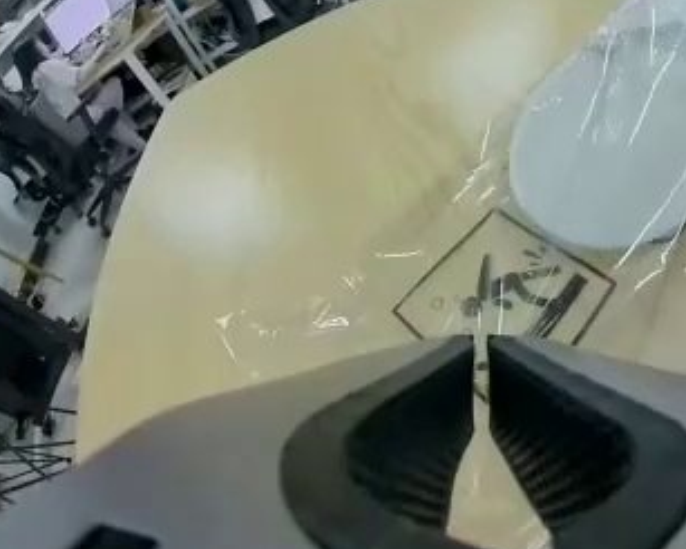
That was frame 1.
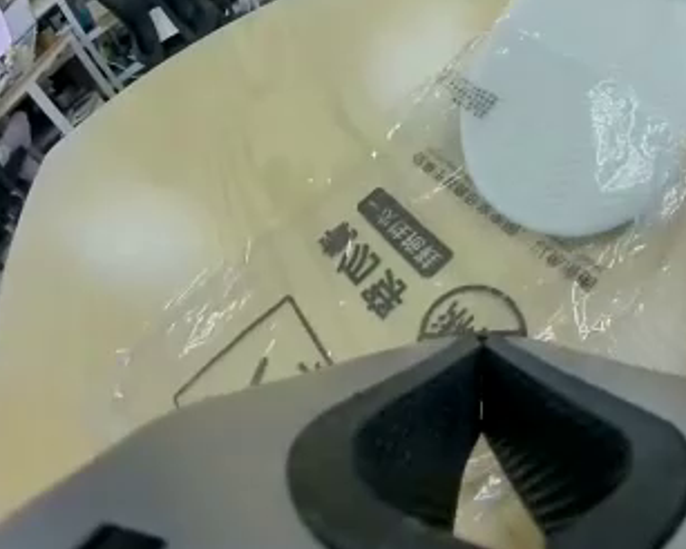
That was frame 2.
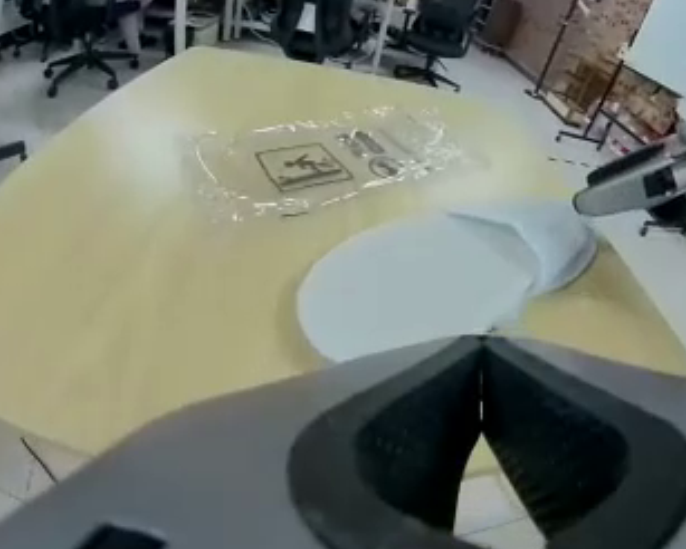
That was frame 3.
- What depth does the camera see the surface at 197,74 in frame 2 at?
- Roughly 13.5 in.
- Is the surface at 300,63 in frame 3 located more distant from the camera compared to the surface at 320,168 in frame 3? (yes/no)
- yes
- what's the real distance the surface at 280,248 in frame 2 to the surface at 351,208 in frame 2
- roughly 1.6 in
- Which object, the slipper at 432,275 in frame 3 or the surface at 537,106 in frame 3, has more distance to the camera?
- It would be the surface at 537,106 in frame 3.
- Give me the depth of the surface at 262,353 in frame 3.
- It's about 8.4 in away.
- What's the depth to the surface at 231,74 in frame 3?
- That's 18.7 in.
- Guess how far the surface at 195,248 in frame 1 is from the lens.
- It's roughly 10.9 in from the lens.
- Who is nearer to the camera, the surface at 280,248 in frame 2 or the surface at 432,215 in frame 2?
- The surface at 432,215 in frame 2, it seems.
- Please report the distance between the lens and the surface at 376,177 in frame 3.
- 13.4 in.
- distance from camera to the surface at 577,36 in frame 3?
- Around 100.7 in.
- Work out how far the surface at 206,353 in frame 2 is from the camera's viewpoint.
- The depth is 6.8 in.
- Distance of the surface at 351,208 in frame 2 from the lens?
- 6.7 in or so.
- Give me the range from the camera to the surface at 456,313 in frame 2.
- The camera is 5.0 in from the surface at 456,313 in frame 2.
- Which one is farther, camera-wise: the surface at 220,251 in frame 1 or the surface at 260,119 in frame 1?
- The farther one is the surface at 260,119 in frame 1.
